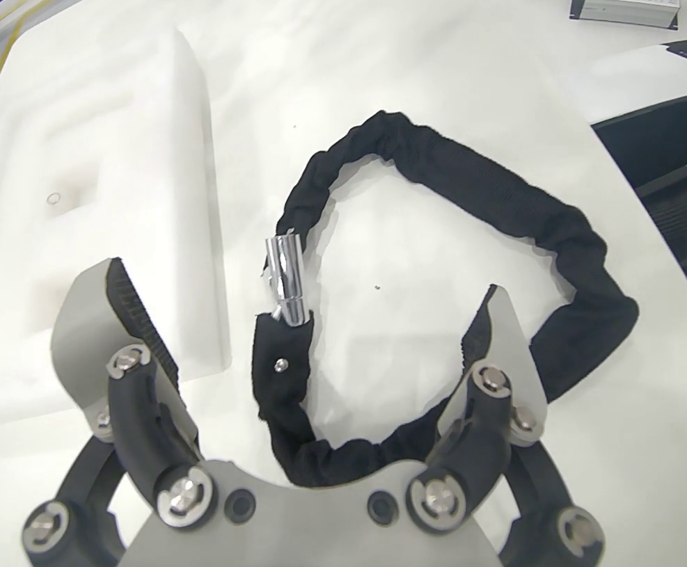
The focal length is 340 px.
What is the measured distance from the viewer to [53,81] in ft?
0.91

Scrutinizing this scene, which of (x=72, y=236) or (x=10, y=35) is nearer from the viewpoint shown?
(x=72, y=236)

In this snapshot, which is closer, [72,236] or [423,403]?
[423,403]

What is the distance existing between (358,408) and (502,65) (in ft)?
0.84

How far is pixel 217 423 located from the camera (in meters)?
0.19

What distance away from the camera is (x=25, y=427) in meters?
0.21

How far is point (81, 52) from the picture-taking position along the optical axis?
367 mm

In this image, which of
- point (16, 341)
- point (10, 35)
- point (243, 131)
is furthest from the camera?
point (10, 35)

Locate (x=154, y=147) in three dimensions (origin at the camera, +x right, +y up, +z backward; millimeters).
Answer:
(-136, 98, -223)

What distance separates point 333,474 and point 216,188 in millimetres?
212

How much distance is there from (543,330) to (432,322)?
0.176 feet

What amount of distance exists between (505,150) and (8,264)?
365mm

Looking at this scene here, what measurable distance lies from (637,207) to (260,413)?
0.24 m

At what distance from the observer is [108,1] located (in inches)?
15.77

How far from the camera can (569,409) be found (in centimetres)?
16.7

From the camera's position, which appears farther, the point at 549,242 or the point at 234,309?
the point at 234,309

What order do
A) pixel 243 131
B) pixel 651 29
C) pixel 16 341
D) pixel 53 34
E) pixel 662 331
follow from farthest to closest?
pixel 651 29 → pixel 53 34 → pixel 243 131 → pixel 16 341 → pixel 662 331

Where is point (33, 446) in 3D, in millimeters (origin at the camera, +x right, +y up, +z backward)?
(-214, -114, -204)

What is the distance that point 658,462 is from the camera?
0.15m

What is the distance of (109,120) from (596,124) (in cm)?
58.7

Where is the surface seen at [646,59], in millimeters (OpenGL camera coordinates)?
(456, 334, -482)

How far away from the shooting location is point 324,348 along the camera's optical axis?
0.20 metres

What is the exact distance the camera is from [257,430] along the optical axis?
0.18 m
